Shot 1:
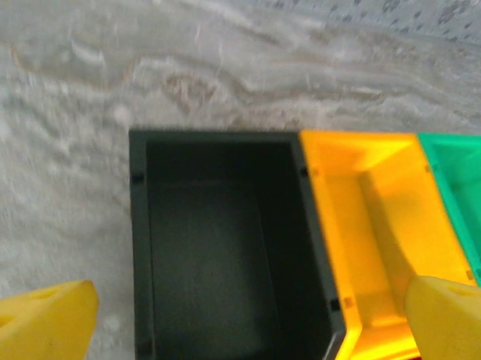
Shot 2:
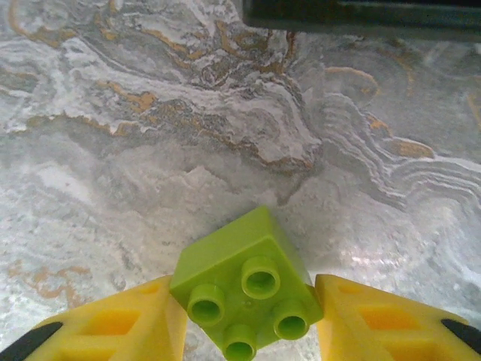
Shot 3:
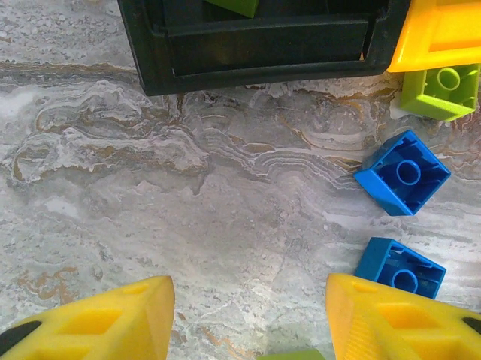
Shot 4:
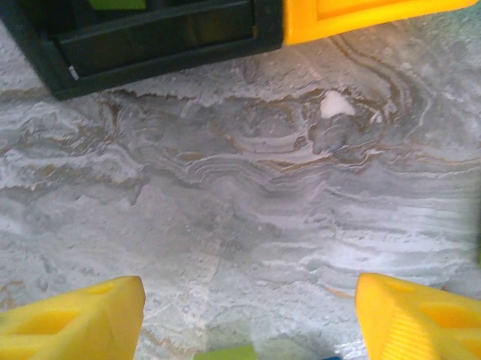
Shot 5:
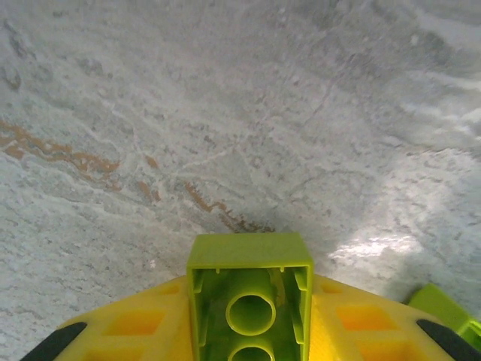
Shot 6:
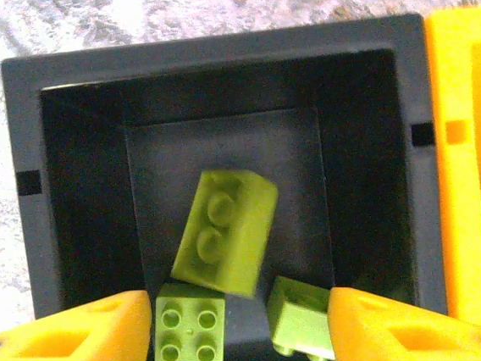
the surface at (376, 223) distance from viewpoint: 12.1 cm
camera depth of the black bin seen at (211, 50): 9.6 cm
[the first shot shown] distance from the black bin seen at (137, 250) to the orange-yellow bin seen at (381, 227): 23.2 cm
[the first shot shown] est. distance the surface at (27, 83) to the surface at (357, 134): 27.9 cm
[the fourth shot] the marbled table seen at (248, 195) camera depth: 17.2 cm
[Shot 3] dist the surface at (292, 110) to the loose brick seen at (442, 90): 8.1 cm
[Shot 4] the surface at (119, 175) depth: 16.8 cm
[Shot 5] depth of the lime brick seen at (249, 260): 7.5 cm
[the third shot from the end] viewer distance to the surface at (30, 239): 15.9 cm
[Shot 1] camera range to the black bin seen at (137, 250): 16.6 cm
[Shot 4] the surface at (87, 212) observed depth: 16.4 cm
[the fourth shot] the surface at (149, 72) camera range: 14.8 cm
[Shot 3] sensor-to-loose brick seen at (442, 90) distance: 15.8 cm
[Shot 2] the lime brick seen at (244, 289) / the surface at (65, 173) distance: 6.5 cm
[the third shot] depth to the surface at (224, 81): 13.7 cm
